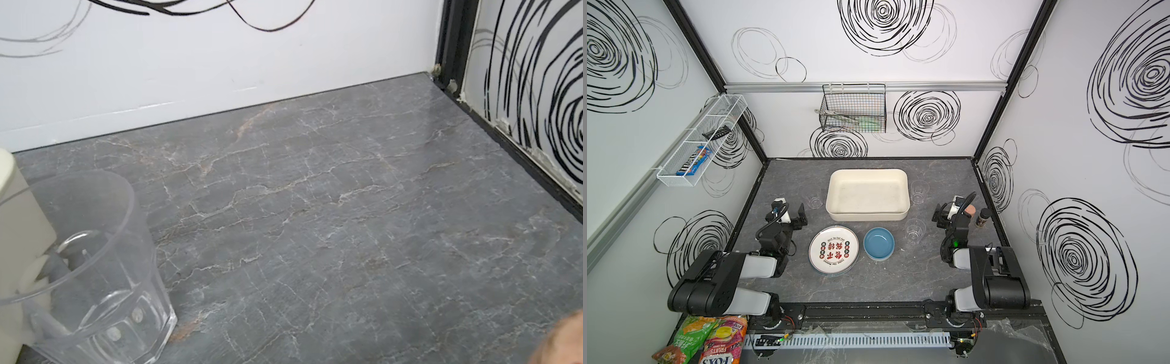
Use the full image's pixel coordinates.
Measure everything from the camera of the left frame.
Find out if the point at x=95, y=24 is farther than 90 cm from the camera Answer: no
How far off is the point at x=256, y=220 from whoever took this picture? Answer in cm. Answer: roughly 29.5 cm
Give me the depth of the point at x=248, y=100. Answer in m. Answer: roughly 0.486 m
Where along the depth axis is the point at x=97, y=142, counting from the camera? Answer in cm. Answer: roughly 42.3 cm
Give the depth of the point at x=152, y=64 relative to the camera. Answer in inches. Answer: roughly 17.6 in
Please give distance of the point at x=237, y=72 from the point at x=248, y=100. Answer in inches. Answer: roughly 1.4 in
